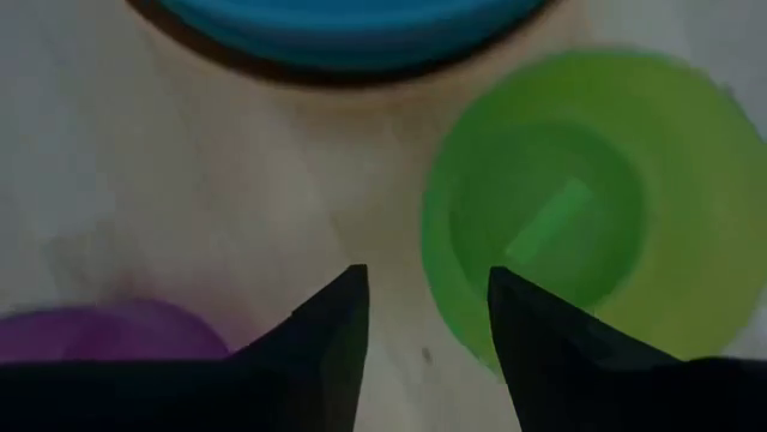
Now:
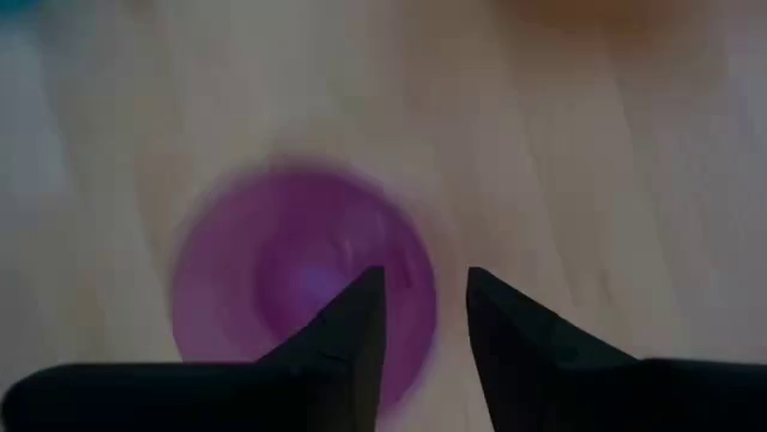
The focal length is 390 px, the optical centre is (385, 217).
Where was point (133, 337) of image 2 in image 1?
out of view
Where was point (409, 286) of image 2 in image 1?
hidden
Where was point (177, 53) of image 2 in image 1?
out of view
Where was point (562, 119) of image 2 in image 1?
[358, 190]
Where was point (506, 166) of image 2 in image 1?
[310, 245]
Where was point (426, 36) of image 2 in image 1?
[203, 114]
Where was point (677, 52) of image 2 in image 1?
[455, 111]
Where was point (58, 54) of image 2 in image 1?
out of view
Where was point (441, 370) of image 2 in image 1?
out of view
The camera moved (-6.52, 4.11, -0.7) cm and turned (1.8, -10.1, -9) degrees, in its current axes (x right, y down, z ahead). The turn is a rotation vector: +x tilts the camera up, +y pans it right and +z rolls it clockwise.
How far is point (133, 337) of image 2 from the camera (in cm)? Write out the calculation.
Same point in image 1: out of view, so can't triangulate
Depth by eye ≈ 24.3 cm
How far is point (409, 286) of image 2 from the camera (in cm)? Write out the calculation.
Same point in image 1: hidden, so can't triangulate
Depth by eye ≈ 20.4 cm
